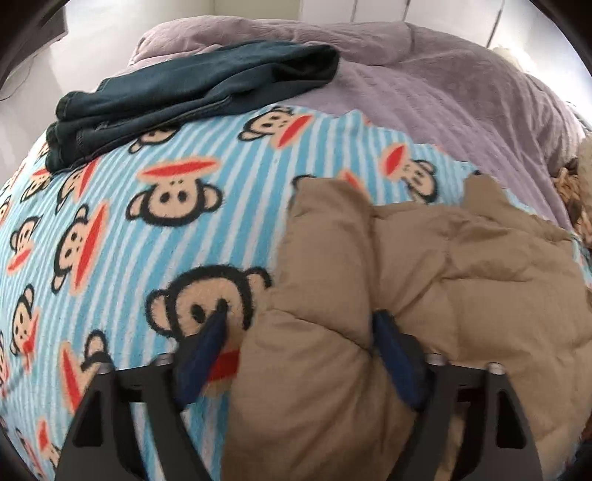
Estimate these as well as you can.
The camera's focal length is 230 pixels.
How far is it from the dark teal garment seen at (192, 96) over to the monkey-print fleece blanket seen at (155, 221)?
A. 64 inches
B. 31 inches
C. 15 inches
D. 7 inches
D
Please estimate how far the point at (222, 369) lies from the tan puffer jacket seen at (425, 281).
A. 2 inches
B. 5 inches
B
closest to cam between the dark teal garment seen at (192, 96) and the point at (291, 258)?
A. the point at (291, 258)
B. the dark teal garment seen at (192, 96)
A
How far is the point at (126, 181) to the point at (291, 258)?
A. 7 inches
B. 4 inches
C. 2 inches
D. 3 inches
A
